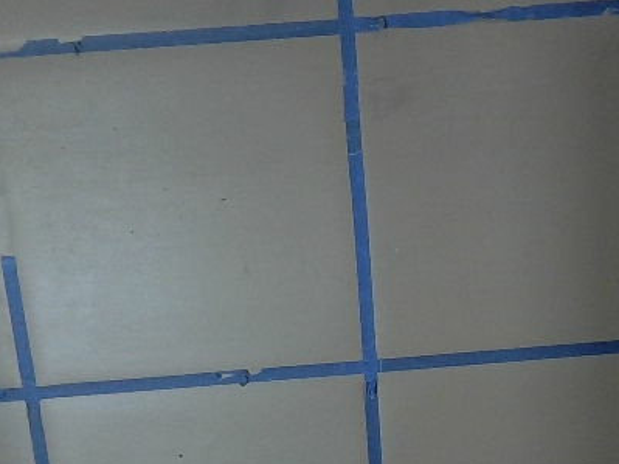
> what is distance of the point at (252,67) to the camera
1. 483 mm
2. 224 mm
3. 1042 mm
1.
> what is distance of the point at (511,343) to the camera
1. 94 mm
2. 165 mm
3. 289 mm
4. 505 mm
4.
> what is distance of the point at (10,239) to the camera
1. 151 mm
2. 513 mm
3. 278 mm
2.
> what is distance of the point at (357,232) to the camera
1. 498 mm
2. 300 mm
1.
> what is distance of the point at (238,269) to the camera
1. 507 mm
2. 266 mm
1.
